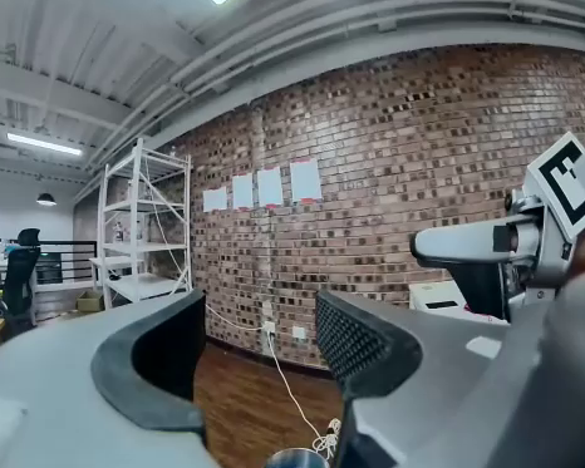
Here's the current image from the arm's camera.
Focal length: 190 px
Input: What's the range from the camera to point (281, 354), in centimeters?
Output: 144.4 centimeters
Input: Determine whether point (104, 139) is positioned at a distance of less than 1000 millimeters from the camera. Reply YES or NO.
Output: NO
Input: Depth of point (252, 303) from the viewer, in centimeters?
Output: 152.3 centimeters
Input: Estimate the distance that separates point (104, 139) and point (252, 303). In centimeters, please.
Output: 402.1 centimeters
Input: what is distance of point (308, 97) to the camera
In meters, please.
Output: 1.273 meters
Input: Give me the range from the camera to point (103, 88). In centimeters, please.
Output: 120.4 centimeters
